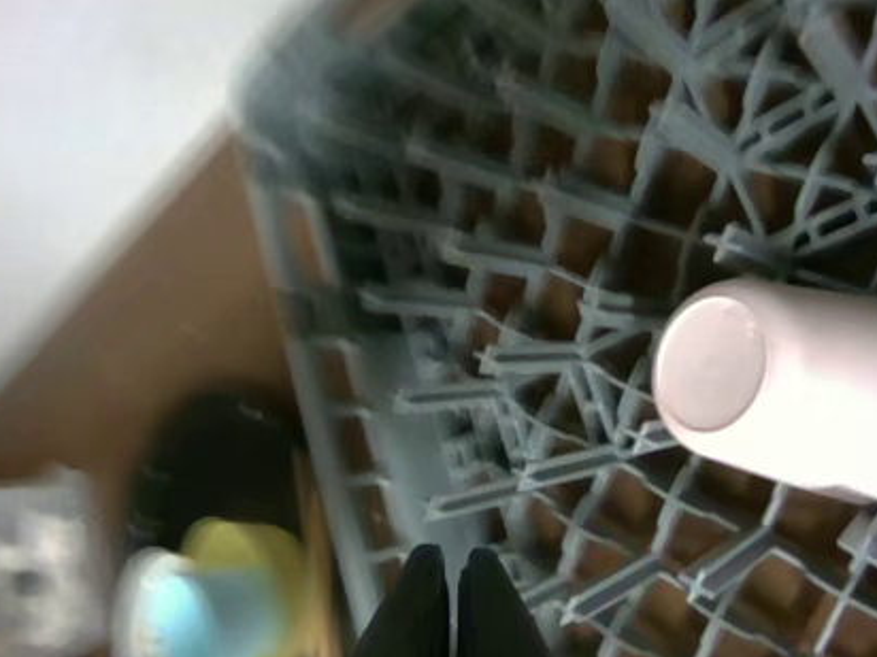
**Question:** The blue cup at 213,609 sits on which side of the fingers, left or right?
**Answer:** left

**Question:** By how much should the gripper move forward to bring its tips level with the blue cup at 213,609? Give it in m. Number only.
**Answer:** 0.251

